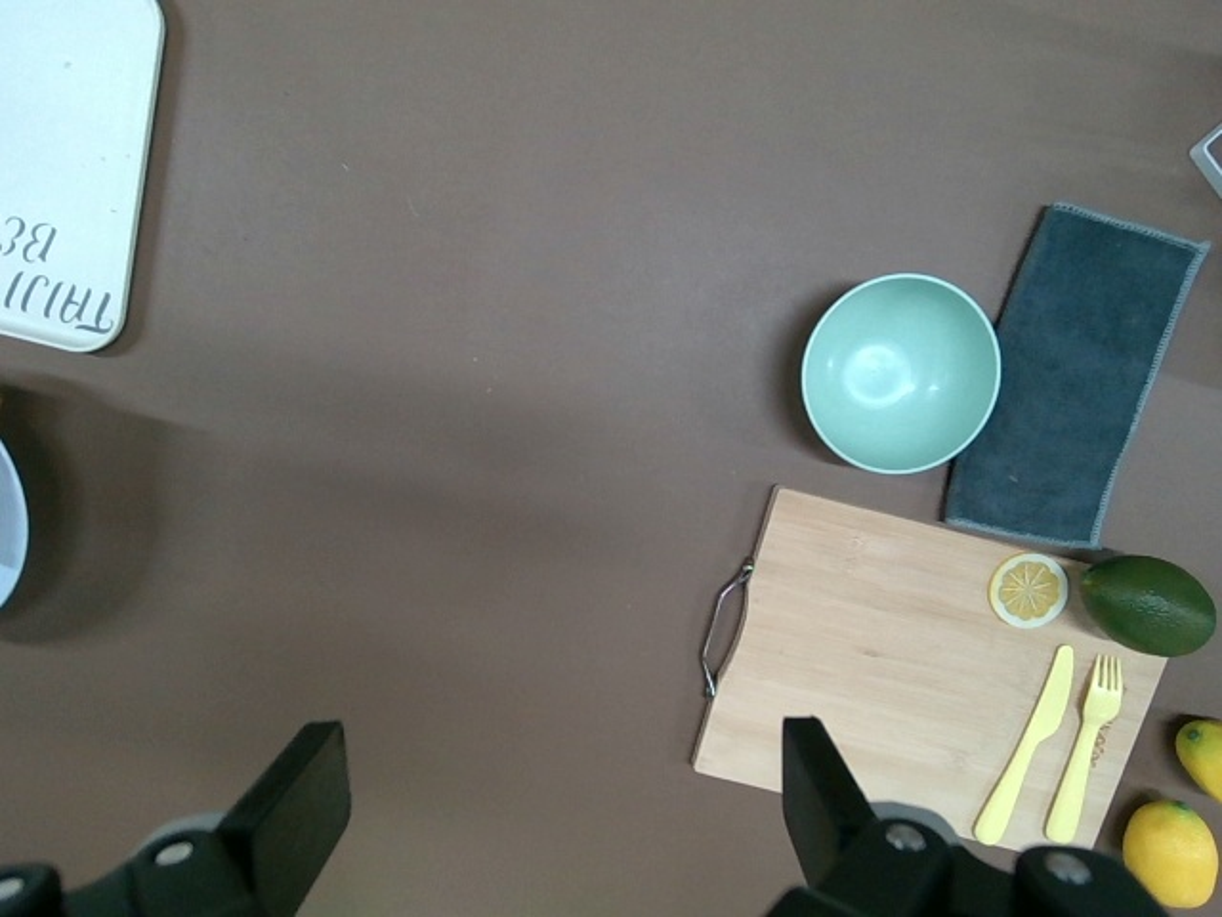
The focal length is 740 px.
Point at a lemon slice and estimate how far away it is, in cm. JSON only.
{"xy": [1028, 587], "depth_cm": 55.2}
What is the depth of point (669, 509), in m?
0.560
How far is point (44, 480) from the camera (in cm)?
56.5
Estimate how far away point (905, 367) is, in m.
0.531
